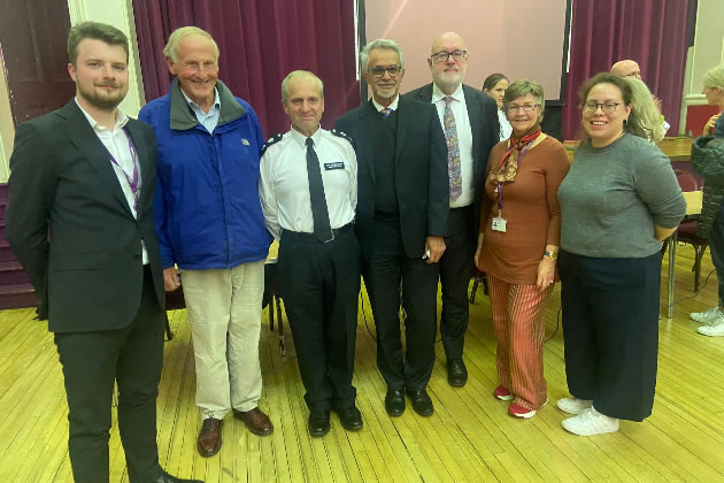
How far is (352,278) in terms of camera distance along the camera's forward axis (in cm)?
226

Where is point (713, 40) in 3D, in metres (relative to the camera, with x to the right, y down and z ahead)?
(3.83, -2.19, 5.58)

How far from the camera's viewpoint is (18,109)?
467 cm

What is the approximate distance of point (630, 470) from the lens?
6.94ft

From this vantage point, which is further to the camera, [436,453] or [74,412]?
[436,453]

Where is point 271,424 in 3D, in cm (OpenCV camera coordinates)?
(-44, 89, 248)

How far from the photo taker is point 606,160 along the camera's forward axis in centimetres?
202

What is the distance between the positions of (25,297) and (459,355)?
12.0 feet

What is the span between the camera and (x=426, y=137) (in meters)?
2.25

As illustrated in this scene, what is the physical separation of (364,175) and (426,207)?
1.05ft

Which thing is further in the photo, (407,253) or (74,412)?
(407,253)

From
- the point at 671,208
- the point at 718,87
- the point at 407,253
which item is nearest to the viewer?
the point at 671,208

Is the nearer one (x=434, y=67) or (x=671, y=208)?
(x=671, y=208)

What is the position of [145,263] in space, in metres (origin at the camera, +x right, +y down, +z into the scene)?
(-0.75, 0.08, 1.77)

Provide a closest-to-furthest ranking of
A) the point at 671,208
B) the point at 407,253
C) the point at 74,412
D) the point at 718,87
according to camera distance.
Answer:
the point at 74,412, the point at 671,208, the point at 407,253, the point at 718,87

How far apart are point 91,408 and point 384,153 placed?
4.83 feet

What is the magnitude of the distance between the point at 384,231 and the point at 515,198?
60 centimetres

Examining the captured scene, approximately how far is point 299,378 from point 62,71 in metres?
3.67

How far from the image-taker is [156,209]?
81.3 inches

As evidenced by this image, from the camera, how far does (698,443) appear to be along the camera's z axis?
2.27 meters

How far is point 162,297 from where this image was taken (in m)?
1.84

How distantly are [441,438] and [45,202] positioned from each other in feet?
6.12

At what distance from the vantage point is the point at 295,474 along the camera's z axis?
2.16m
